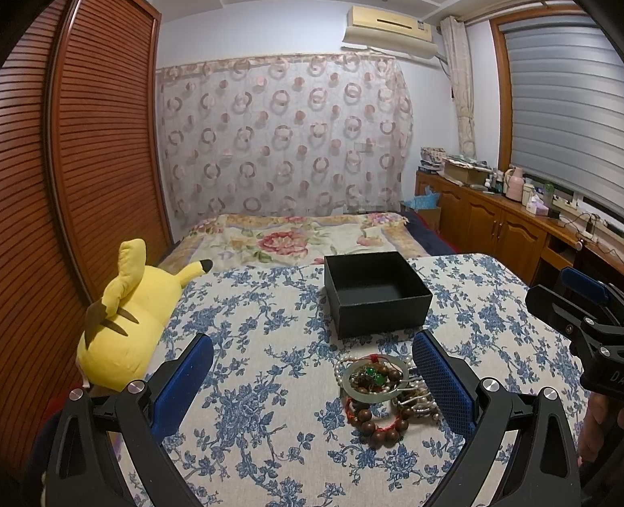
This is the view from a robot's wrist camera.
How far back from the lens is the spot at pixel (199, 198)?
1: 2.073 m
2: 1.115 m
1
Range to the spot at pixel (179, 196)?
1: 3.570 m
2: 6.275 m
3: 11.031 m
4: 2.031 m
4
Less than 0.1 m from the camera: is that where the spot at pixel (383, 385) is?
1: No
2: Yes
1
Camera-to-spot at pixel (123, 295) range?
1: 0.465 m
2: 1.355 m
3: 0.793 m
1
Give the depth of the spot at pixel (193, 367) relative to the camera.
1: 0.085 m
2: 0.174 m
1
